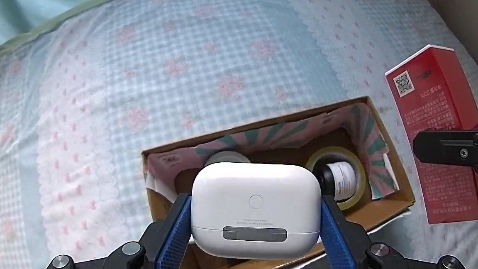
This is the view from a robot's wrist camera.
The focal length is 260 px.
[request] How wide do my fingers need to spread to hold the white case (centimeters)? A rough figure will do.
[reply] 6 centimeters
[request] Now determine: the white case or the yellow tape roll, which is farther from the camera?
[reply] the yellow tape roll
